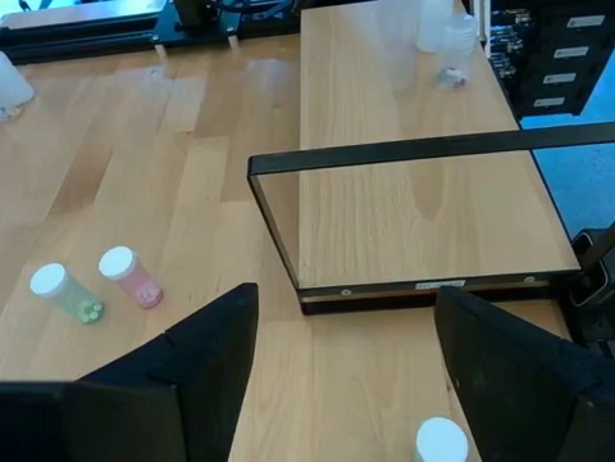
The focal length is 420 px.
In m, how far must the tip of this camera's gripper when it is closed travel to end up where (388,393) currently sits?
0.21

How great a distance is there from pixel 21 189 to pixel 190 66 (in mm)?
269

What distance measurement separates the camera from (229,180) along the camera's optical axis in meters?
0.44

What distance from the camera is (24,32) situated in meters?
0.67

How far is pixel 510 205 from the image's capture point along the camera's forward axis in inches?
12.71

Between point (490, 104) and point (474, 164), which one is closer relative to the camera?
point (474, 164)

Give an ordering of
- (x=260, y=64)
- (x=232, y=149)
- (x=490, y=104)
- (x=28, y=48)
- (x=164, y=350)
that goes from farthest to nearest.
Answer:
(x=28, y=48) → (x=260, y=64) → (x=232, y=149) → (x=490, y=104) → (x=164, y=350)

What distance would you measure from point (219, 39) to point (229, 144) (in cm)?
21.2

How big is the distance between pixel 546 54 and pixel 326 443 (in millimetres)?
632

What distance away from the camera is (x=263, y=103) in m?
0.51

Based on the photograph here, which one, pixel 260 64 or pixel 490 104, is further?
pixel 260 64

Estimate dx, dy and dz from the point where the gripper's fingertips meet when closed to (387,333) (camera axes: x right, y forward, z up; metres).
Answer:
(0.051, 0.212, -0.059)

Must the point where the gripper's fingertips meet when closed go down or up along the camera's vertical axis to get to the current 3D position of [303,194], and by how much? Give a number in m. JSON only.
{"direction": "up", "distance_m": 0.051}

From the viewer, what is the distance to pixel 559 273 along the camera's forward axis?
0.29m

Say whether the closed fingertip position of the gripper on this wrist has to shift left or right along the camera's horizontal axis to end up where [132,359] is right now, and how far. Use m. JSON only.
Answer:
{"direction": "left", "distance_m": 0.039}

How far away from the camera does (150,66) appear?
0.60 meters

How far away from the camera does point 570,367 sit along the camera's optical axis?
0.06m

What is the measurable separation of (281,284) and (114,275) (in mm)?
132

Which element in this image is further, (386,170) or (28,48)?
(28,48)

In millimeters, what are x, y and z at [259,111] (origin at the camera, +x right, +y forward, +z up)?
(-58, 504, 145)

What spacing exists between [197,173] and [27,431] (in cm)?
43.4

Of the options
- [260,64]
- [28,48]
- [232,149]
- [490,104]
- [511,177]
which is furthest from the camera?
[28,48]

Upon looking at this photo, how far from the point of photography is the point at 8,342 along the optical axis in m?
0.36

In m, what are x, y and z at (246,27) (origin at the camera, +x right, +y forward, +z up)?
(-0.087, 0.595, 0.291)

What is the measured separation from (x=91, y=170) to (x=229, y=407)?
0.47 meters

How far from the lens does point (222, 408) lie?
7.8 cm

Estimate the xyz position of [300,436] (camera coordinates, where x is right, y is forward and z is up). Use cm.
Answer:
(-0.5, 28.5, -14.2)
